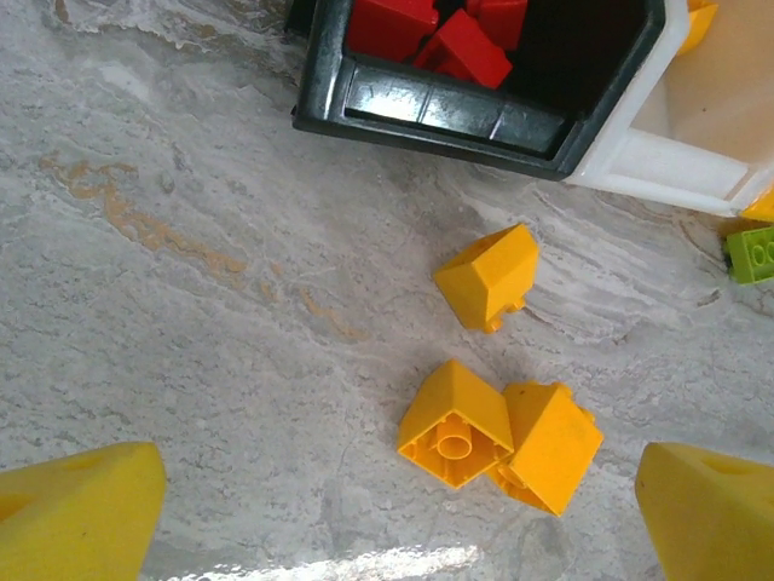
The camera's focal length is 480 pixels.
Operator: How much farther forward along the tool axis is the green lego than the fingertips in millimetres? Number only.
Robot: 205
Operator: Is the green lego to the gripper's left or to its right?
Robot: right
Operator: In the wrist view, how should the gripper be shifted to sit in line with the black plastic bin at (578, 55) in millimetres? Number only. Positive means right and down.
Robot: (73, -76)
